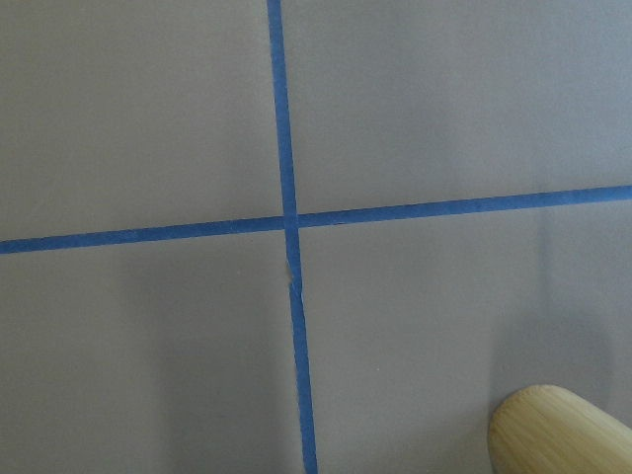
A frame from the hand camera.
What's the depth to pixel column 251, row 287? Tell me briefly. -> Approximately 33.7cm.
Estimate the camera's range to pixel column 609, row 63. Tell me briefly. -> Pixel column 609, row 63 sits about 33.0cm away.
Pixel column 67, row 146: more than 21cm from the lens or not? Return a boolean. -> true
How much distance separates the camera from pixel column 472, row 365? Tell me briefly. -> Maybe 33.2cm.
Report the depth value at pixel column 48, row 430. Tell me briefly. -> Maybe 34.1cm.
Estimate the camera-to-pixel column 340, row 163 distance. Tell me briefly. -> About 33.6cm.
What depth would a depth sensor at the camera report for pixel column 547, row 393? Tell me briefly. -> I'd say 31.6cm.
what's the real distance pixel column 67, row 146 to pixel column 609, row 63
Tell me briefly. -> About 40.4cm apart.
